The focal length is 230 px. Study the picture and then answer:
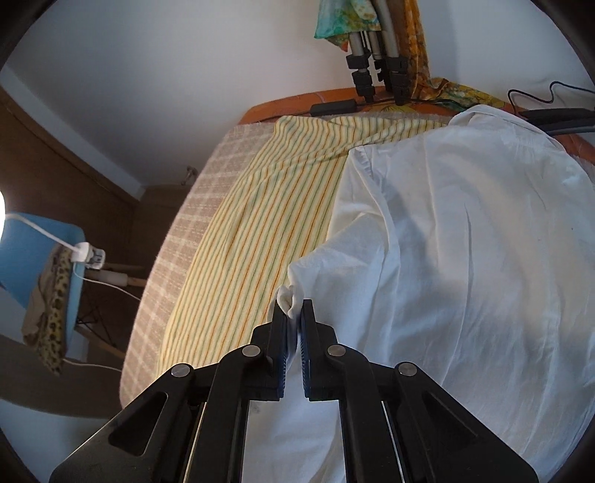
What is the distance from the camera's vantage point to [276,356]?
77 mm

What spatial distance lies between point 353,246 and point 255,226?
126mm

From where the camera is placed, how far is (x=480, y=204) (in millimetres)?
139

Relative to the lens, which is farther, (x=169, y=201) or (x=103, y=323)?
(x=169, y=201)

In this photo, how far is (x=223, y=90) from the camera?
0.377 metres

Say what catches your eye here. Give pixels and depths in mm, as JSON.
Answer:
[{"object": "white garment", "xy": [465, 238], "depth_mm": 139}, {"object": "tripod legs", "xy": [376, 56], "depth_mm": 193}, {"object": "checked cover", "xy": [179, 242], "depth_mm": 305}, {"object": "yellow striped cloth", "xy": [260, 230], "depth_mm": 236}]

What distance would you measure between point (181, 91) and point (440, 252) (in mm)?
576

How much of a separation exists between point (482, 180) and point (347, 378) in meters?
0.194

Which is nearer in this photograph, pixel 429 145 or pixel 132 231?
pixel 429 145

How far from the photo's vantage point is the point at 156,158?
79.5 cm

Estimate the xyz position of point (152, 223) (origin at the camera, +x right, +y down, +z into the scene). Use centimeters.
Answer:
(-74.5, -11.0, 105.4)

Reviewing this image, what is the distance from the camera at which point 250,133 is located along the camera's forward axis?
342mm

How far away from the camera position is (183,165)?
786mm

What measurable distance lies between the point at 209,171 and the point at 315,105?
198 millimetres

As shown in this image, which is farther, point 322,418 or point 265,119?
point 265,119

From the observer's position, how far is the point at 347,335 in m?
0.131

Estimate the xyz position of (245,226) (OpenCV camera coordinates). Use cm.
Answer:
(-5.1, -2.0, 24.9)

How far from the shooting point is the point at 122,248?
42.77 inches
